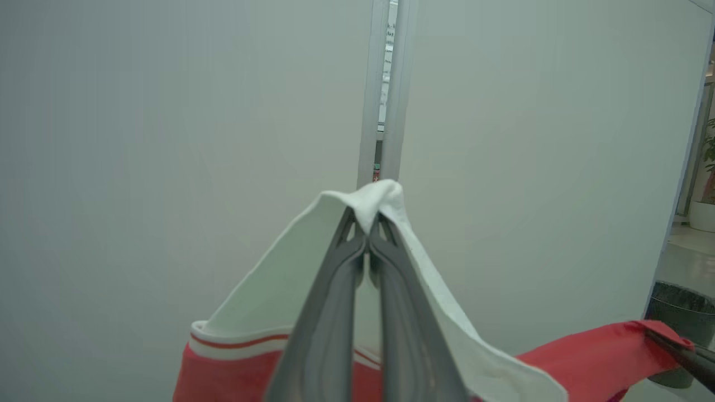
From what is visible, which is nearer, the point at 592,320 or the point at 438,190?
the point at 438,190

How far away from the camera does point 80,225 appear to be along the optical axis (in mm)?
412

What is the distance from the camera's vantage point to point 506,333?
66.9 cm

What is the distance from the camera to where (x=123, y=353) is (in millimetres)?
454

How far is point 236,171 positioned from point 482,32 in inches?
21.60

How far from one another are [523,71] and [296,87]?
1.585ft

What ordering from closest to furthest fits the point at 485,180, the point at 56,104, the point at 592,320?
1. the point at 56,104
2. the point at 485,180
3. the point at 592,320

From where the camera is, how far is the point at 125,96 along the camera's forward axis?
40.6 cm

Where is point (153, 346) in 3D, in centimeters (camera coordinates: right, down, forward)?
(-35.9, 27.1, 46.5)

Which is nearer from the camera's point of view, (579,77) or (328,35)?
(328,35)

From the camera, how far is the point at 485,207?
1.970ft

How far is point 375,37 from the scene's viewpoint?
1.616 feet

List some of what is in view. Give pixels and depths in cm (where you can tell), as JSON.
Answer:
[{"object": "vertical post", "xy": [397, 84], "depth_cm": 51.6}, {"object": "dark bin", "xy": [678, 302]}]

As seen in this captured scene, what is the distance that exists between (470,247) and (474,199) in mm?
108

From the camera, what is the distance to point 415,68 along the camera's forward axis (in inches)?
20.46

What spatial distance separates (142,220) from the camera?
434mm

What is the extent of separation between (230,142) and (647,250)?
115.0 cm

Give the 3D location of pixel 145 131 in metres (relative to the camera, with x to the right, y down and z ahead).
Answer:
(-0.332, -0.097, 0.419)
